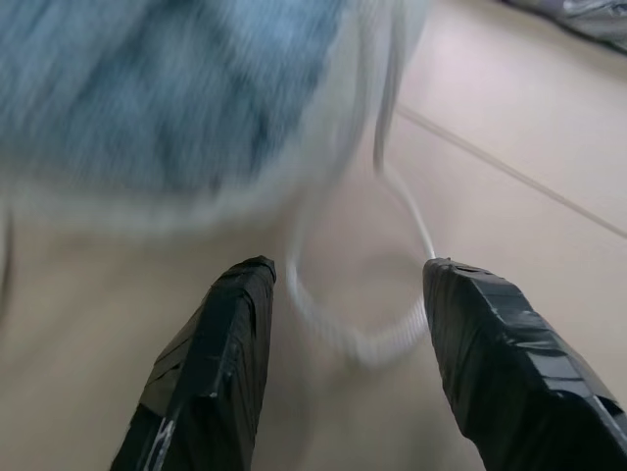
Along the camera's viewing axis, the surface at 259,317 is 7.9 centimetres out.
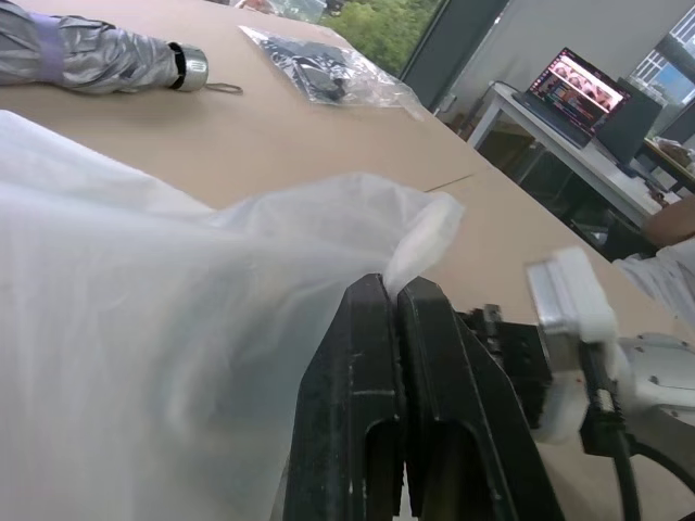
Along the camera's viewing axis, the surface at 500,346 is 18.1 centimetres out.
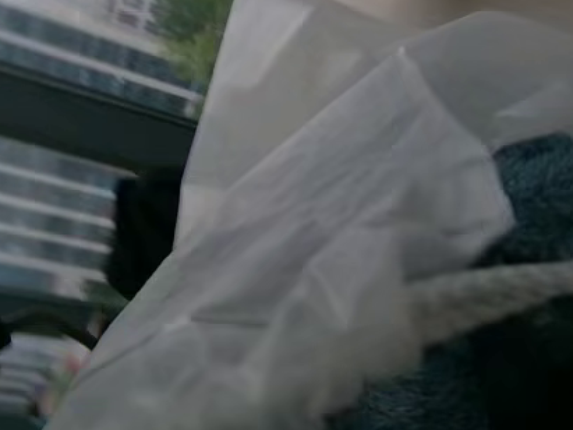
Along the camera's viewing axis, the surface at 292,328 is 8.3 centimetres out.
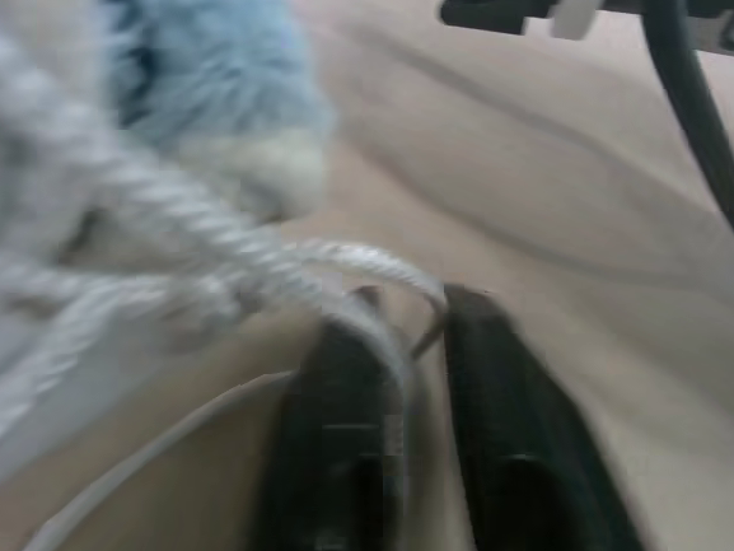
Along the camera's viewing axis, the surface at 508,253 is 13.1 centimetres out.
